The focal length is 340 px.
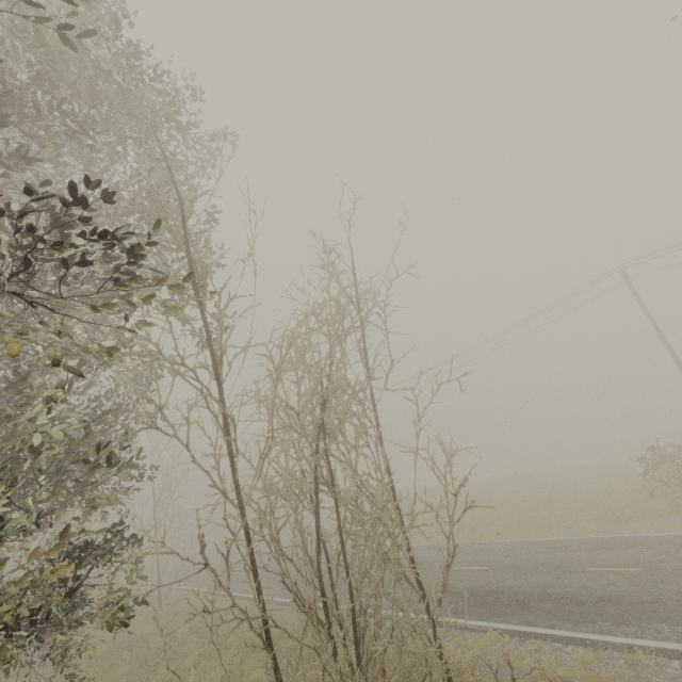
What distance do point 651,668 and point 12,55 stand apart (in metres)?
17.4

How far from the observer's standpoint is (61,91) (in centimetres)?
618

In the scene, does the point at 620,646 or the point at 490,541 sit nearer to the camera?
the point at 620,646

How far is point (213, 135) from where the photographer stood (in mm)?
9656

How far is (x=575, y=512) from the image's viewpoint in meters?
17.6

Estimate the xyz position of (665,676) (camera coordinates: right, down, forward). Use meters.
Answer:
(6.47, 6.68, 6.80)

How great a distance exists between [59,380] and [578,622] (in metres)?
13.8

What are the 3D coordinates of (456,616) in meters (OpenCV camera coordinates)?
(3.64, 8.68, 10.74)

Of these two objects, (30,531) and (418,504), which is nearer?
(30,531)

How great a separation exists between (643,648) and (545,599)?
9.67 ft

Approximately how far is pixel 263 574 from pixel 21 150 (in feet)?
79.2

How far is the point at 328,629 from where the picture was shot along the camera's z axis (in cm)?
572

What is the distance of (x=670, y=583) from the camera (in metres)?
9.28

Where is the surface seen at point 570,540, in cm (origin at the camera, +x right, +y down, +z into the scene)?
(957, 833, 1421)

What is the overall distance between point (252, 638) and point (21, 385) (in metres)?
13.0

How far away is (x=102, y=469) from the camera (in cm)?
847

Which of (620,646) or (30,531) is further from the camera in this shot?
(620,646)

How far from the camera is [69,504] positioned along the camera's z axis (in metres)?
7.80

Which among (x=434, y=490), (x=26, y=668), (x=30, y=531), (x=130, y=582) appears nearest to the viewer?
(x=30, y=531)

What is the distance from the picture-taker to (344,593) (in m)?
15.0

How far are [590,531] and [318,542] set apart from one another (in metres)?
15.1

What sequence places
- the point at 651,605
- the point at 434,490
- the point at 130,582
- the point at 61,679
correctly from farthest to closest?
the point at 434,490 → the point at 61,679 → the point at 651,605 → the point at 130,582
